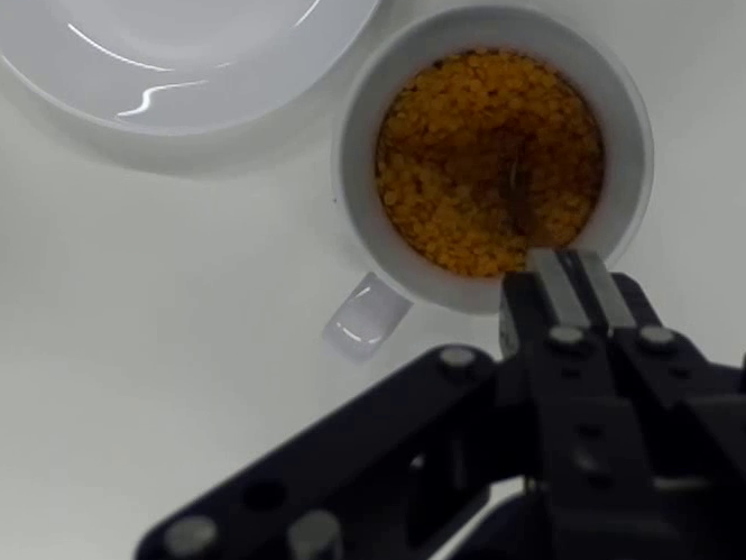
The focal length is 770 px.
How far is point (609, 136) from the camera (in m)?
0.204
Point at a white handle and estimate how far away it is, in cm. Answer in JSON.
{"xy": [368, 317], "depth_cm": 31.2}
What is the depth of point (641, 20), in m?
0.300
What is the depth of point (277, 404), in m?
0.320
